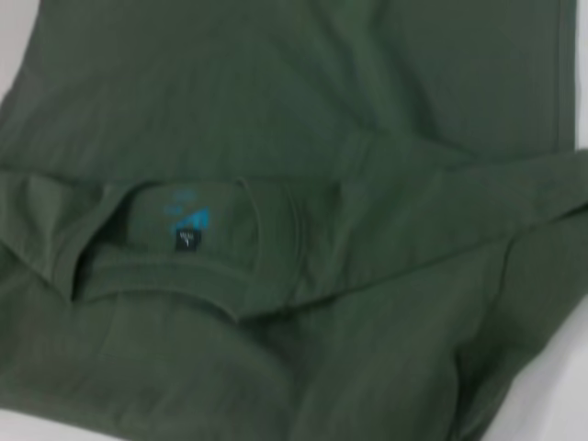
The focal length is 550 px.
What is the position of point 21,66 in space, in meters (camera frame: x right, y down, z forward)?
(-0.282, -0.159, 0.570)

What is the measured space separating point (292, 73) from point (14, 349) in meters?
0.267

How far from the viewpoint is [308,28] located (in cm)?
40.8

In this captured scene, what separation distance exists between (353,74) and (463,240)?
145mm

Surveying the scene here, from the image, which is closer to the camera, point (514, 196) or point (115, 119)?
point (514, 196)

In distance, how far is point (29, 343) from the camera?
379mm

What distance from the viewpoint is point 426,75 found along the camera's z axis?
33.9cm

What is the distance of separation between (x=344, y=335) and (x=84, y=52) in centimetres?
39.9

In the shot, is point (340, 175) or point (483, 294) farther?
point (340, 175)

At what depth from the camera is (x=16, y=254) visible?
1.389ft

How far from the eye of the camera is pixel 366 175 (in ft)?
1.053

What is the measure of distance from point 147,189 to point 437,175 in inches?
8.20

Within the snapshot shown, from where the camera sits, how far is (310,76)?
0.382m

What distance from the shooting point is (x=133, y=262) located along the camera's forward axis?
37.3cm

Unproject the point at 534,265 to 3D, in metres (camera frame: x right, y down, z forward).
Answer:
(0.106, 0.019, 0.253)

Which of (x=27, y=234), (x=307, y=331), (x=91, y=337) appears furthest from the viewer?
(x=27, y=234)

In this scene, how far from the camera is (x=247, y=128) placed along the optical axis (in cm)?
38.5

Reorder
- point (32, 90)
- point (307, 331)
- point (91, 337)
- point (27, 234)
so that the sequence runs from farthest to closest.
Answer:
point (32, 90) > point (27, 234) > point (91, 337) > point (307, 331)

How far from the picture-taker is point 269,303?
12.17 inches

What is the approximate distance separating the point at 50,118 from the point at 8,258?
5.50 inches

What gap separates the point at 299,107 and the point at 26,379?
0.829 ft

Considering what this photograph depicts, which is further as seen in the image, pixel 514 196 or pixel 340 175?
pixel 340 175

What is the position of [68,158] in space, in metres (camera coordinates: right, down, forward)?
(-0.189, -0.053, 0.459)
